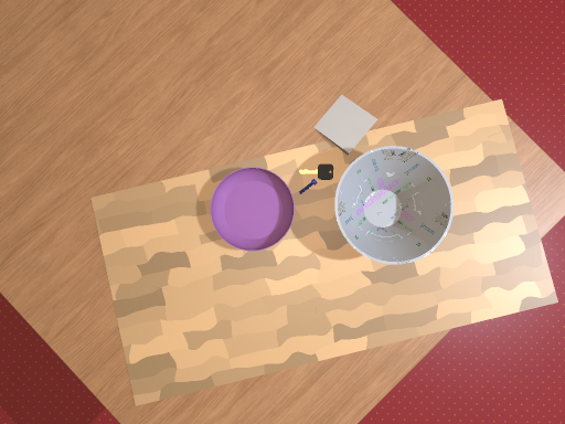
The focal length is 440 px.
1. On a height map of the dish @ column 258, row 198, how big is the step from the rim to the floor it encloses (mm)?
24 mm
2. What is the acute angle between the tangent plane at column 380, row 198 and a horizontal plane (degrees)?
0 deg
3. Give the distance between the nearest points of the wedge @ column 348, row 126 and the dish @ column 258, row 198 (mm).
101 mm
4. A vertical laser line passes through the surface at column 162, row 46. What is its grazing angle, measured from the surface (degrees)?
90 deg
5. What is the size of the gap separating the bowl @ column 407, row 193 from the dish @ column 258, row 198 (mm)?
73 mm
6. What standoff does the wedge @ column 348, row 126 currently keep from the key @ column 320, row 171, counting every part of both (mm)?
28 mm
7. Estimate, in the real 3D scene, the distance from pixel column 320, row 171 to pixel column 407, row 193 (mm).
139 mm
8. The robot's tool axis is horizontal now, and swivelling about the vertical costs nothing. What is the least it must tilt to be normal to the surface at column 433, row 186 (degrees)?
34 deg
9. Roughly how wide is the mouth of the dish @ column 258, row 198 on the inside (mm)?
126 mm
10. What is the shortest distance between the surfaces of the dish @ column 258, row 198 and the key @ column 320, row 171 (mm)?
35 mm
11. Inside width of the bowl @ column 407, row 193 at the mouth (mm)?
161 mm
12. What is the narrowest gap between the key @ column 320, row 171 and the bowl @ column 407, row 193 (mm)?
47 mm
